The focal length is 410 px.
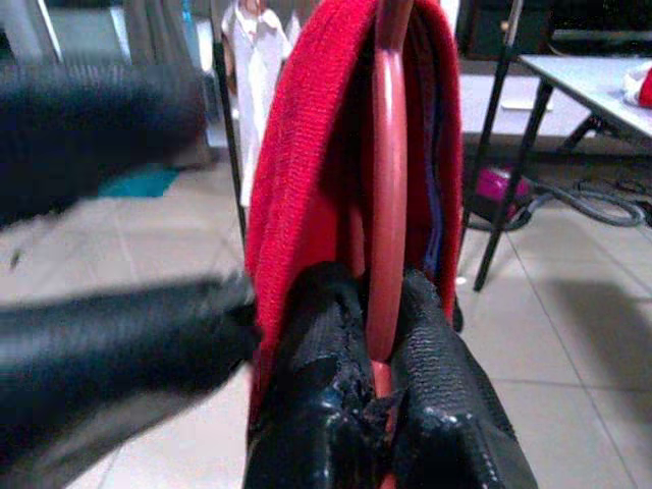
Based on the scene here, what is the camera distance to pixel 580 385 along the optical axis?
0.963 metres

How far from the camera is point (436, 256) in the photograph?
11.5cm

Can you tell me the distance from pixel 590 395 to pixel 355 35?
113.0 centimetres

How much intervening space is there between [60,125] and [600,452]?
1.117 meters

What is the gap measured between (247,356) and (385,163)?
0.038 metres

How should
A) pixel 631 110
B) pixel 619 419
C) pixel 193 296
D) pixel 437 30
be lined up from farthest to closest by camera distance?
pixel 619 419 → pixel 631 110 → pixel 437 30 → pixel 193 296

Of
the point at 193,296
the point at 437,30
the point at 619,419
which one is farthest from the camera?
the point at 619,419

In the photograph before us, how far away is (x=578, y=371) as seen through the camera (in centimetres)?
98.6

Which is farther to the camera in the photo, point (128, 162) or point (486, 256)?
point (486, 256)

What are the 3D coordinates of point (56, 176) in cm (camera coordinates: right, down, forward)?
(-4.5, -1.0, 6.7)

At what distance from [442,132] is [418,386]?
2.66 inches

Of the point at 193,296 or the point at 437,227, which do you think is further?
the point at 437,227

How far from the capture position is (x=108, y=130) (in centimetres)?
7.0

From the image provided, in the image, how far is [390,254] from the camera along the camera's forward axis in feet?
0.207

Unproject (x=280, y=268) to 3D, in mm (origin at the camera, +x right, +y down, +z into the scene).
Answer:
(-9, 5, 77)

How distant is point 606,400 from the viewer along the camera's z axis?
93.8 cm

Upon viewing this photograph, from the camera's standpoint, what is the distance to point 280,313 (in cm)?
7.3

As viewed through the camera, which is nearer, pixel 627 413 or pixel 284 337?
pixel 284 337

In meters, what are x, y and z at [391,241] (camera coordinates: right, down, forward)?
(0.010, 0.000, 0.063)

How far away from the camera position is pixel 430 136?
0.105 meters

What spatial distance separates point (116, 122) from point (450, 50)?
74mm

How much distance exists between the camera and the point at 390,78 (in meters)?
0.074

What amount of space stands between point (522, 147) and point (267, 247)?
1041mm
